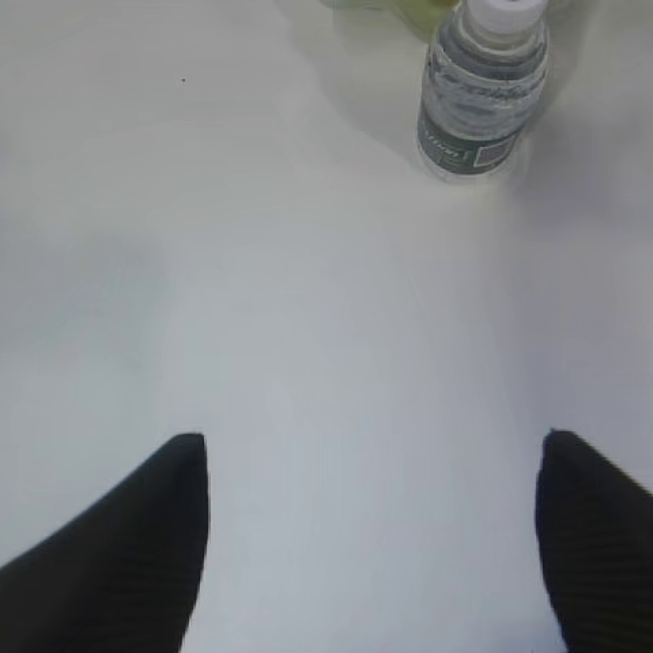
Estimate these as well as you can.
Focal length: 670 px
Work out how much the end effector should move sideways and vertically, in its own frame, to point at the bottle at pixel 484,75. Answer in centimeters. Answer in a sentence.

The alignment correction needed for the bottle at pixel 484,75 in the gripper frame is 5.1 cm to the right and 6.1 cm up.

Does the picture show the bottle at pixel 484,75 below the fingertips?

No.

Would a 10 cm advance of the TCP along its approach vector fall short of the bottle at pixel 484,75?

yes

